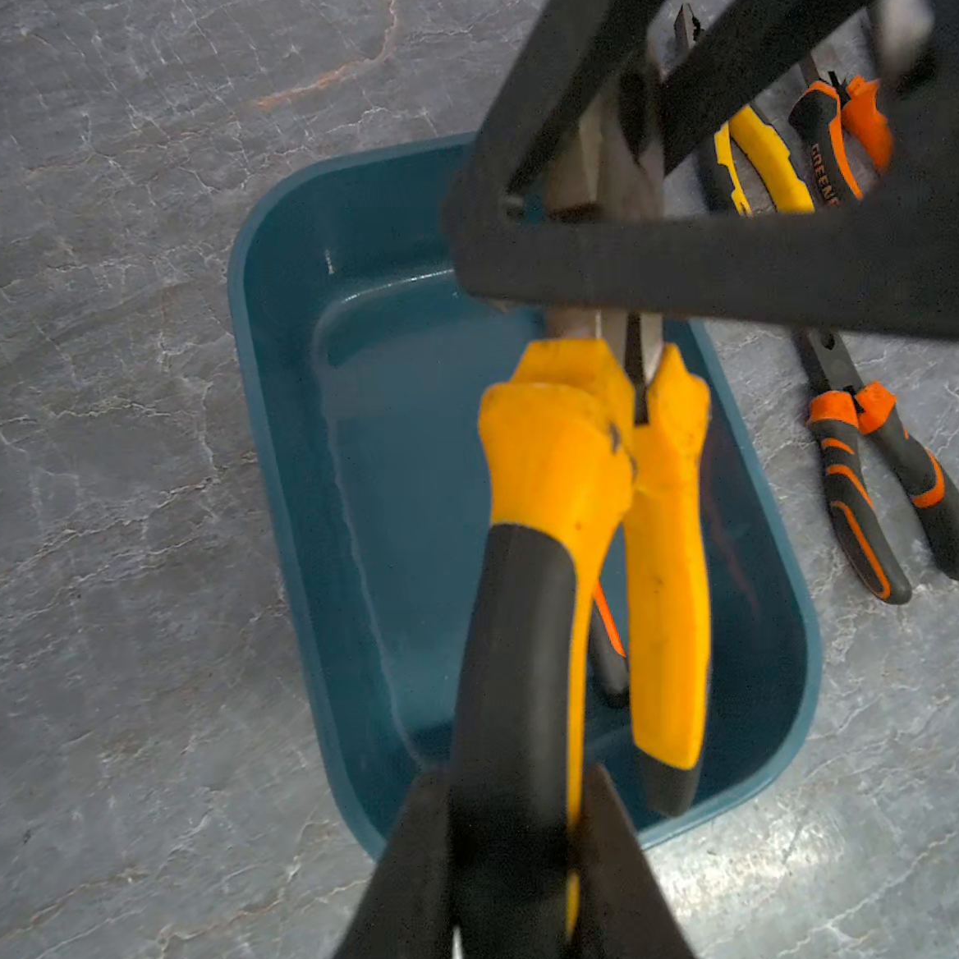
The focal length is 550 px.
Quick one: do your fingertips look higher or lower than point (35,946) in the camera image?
higher
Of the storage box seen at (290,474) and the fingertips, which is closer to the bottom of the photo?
the fingertips
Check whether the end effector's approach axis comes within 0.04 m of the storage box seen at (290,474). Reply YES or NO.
NO
